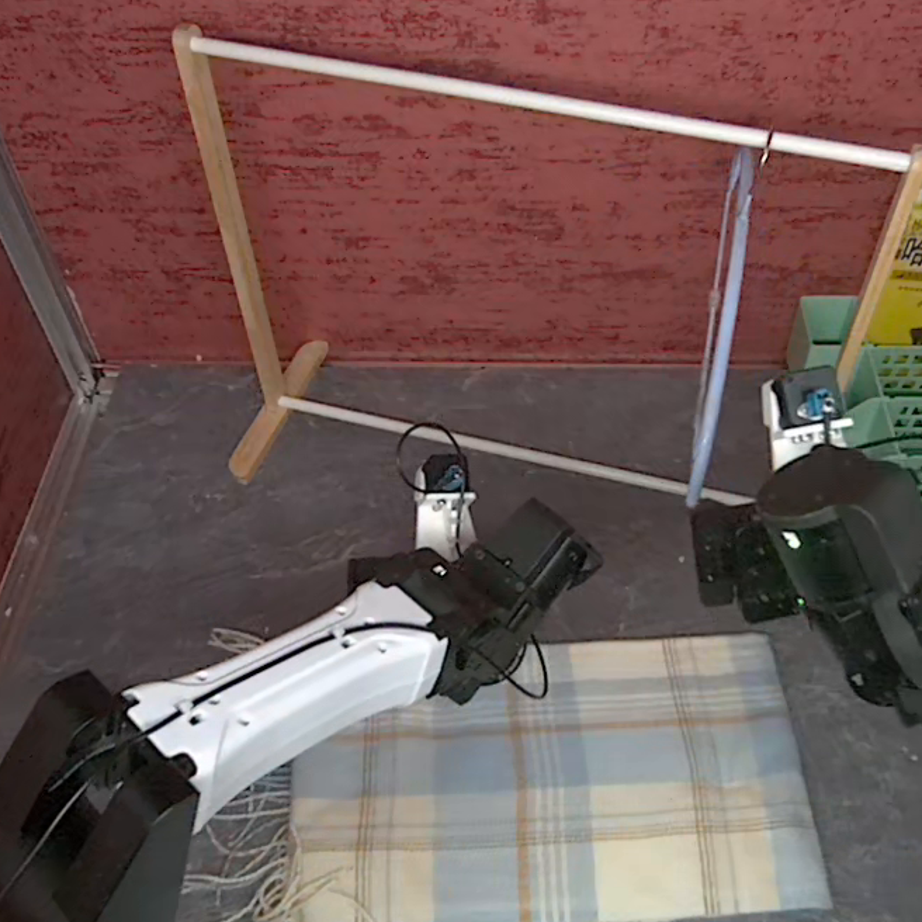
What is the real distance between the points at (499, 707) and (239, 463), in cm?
42.0
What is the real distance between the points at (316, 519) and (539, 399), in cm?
29.4
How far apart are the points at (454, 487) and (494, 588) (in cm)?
11.7
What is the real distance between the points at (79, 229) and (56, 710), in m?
0.800
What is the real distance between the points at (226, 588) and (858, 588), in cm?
73.0
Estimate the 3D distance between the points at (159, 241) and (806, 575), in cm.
89.4
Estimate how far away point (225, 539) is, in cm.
107.8
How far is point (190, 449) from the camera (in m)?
1.158
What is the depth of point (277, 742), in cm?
51.3
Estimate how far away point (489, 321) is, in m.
1.217
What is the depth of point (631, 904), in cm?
83.1
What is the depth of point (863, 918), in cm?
83.9
